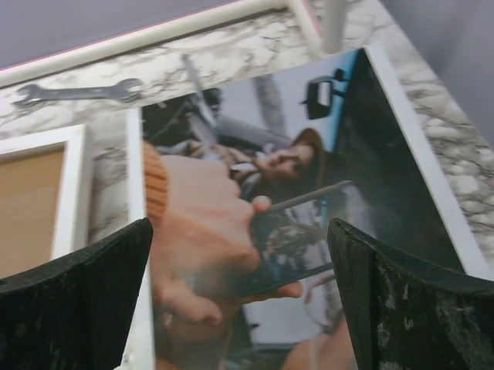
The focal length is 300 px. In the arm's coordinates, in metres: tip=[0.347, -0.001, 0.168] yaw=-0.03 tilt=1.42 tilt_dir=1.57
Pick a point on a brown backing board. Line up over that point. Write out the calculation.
Brown backing board: pixel (29, 179)
Going straight down, the gripper lands at: (270, 288)
Gap right in the image ≈ -0.263 m
Gap up in the image ≈ 0.124 m
Image right, in the arm's axes = (cos(yaw), sin(yaw)) = (cos(-0.03), sin(-0.03)) = (1.000, -0.030)
Image up, in the arm's axes = (-sin(yaw), cos(yaw)) = (0.030, 1.000)
Move = gap right × image right + gap up × image up = -0.263 × (1.000, -0.030) + 0.124 × (0.030, 1.000) = (-0.259, 0.132) m
Goal = tip + move = (0.347, -0.001) + (-0.259, 0.132) = (0.088, 0.131) m
Length of the move = √((-0.259)² + 0.132²) = 0.291 m
Lined up before moving (within 0.02 m)? 0.291 ≥ 0.02, so no
